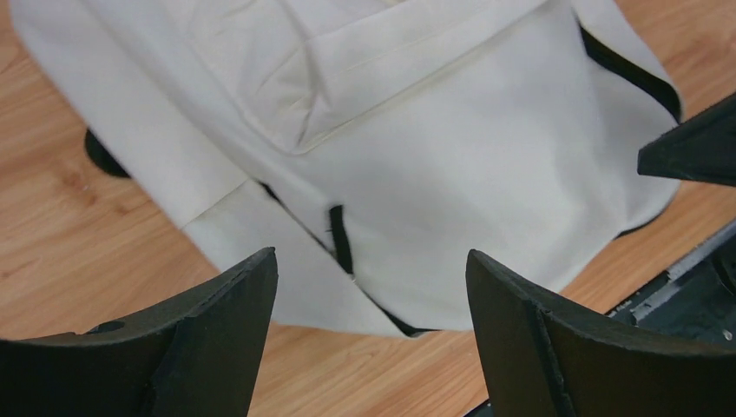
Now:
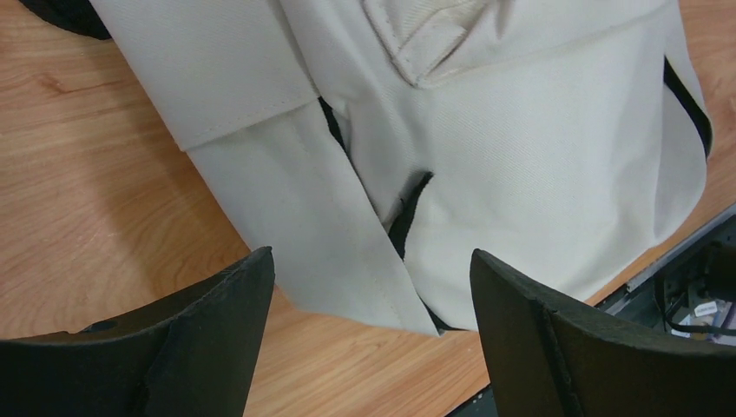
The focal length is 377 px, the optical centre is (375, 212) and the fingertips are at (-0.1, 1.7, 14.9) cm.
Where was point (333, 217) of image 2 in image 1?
[287, 253]
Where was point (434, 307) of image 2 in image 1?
[393, 311]
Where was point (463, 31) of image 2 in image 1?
[308, 110]
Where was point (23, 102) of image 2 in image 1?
[109, 222]
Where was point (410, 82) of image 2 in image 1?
[286, 154]
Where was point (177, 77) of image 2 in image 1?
[168, 189]
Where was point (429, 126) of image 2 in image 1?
[321, 176]
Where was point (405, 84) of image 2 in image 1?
[285, 156]
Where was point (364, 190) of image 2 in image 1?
[304, 230]
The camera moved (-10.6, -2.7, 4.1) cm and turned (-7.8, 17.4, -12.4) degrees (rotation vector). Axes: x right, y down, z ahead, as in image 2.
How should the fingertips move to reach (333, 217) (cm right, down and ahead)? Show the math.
Match in image 1: (287, 253)
Lens distortion: small
Corrected for the turn = (287, 253) rotated by (7.8, -17.4, 12.4) degrees = (152, 168)
Disparity in x = 152 - 333 = -181 px
Pixels from centre = 152 - 375 = -223 px
Depth = (focal length × move right - pixels from centre × move ahead) / disparity = (377 × (-10.6) - (-223) × 4.1) / (-181) = (-3996.2 - (-914.3)) / (-181) = -3081.9 / (-181) = 17.0 cm
Right of the camera = (x - centre x) × depth / focal length = (333 - 375) × 17.0 / 377 = -1.9 cm
Down from the camera = (y - centre y) × depth / focal length = (217 - 212) × 17.0 / 377 = 0.2 cm
Offset = (right, down, depth) - fingertips = (-1.9, 0.2, 17.0) - (-0.1, 1.7, 14.9) = (-1.8, -1.5, 2.1) cm
Would the fingertips close on that exact spot? no
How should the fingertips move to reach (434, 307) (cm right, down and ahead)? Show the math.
Match in image 1: (393, 311)
Lens distortion: small
Corrected for the turn = (393, 311) rotated by (7.8, -17.4, 12.4) degrees = (261, 250)
Disparity in x = 261 - 434 = -173 px
Pixels from centre = 261 - 375 = -114 px
Depth = (focal length × move right - pixels from centre × move ahead) / disparity = (377 × (-10.6) - (-114) × 4.1) / (-173) = (-3996.2 - (-467.4)) / (-173) = -3528.8 / (-173) = 20.4 cm
Right of the camera = (x - centre x) × depth / focal length = (434 - 375) × 20.4 / 377 = 3.2 cm
Down from the camera = (y - centre y) × depth / focal length = (307 - 212) × 20.4 / 377 = 5.1 cm
Offset = (right, down, depth) - fingertips = (3.2, 5.1, 20.4) - (-0.1, 1.7, 14.9) = (3.3, 3.4, 5.5) cm
Would the fingertips close on that exact spot? no
